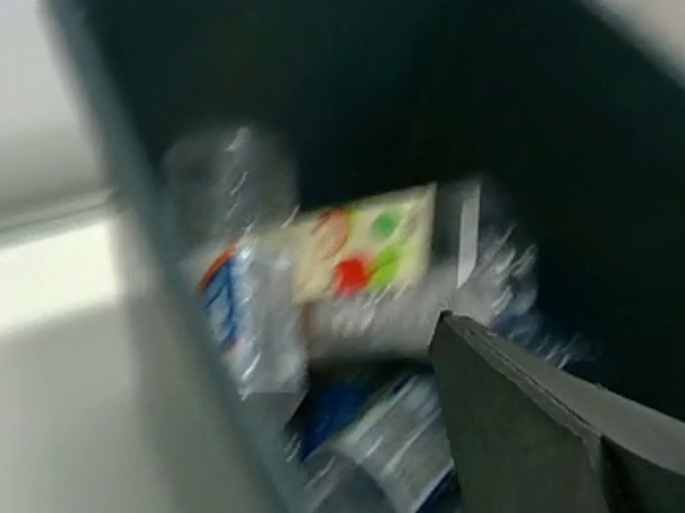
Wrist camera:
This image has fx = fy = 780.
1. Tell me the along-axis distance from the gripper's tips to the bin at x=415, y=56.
about 31.3 centimetres
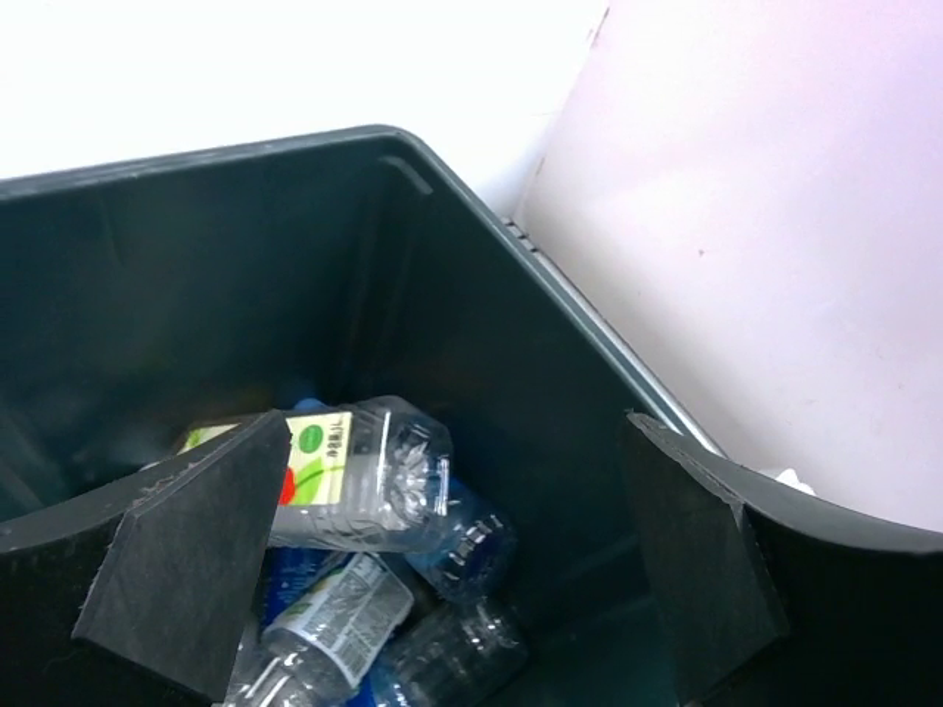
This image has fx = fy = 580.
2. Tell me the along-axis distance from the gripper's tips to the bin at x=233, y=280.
about 17.3 centimetres
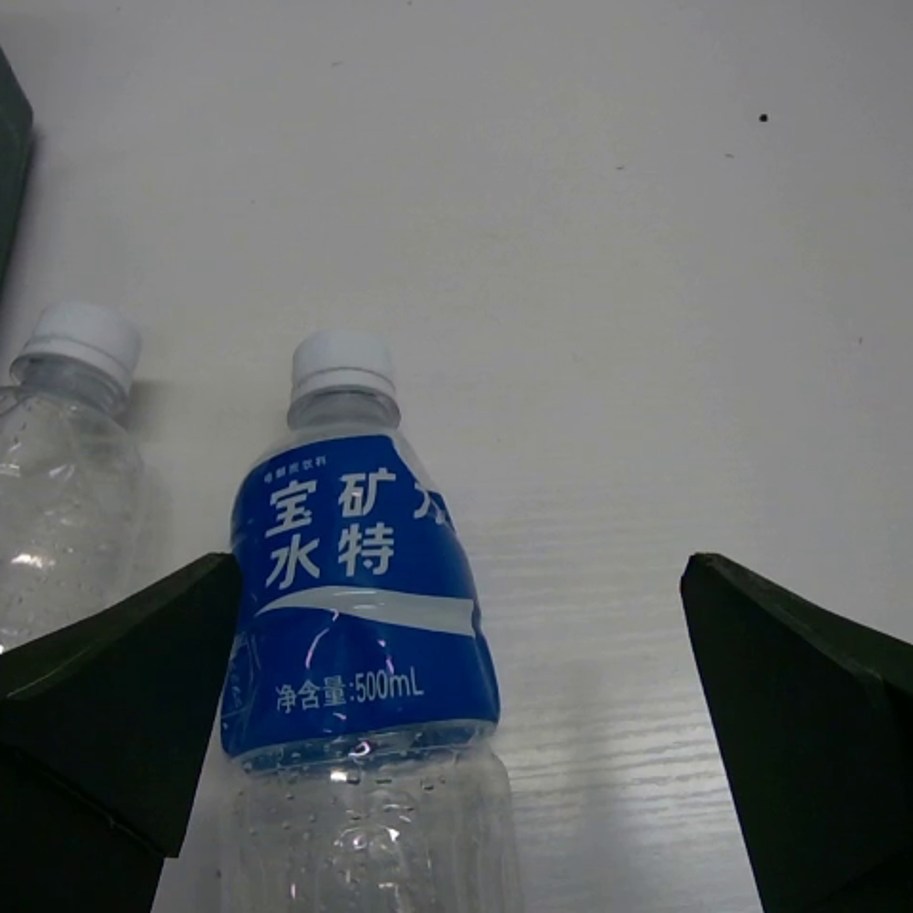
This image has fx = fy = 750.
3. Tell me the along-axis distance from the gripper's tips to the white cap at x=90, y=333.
about 8.8 centimetres
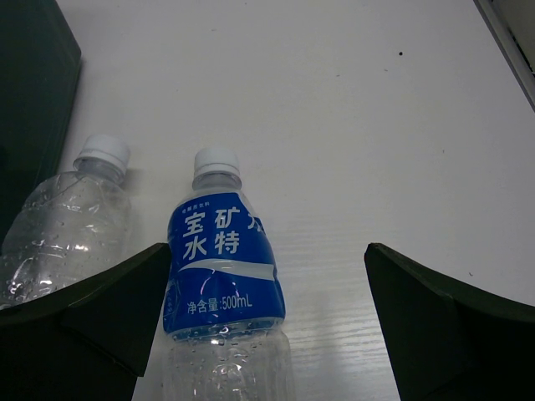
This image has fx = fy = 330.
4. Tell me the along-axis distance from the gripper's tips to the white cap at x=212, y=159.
about 7.9 centimetres
